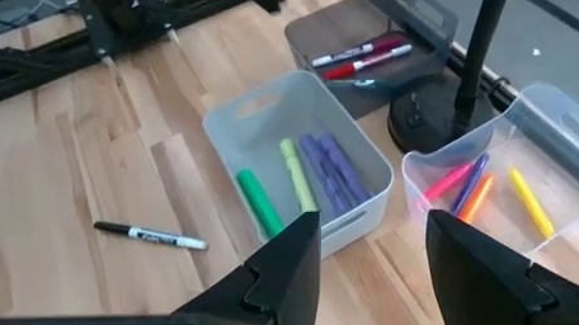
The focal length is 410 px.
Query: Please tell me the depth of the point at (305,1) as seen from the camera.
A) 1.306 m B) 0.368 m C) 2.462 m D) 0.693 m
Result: D
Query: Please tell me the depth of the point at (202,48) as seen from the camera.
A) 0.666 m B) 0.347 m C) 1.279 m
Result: A
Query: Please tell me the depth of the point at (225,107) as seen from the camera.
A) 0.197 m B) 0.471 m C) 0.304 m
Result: B
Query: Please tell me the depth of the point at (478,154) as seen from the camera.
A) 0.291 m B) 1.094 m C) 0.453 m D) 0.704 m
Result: C
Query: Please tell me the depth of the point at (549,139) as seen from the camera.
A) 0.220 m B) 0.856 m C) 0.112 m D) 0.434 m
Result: D
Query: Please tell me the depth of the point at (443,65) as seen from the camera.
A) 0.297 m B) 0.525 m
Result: B
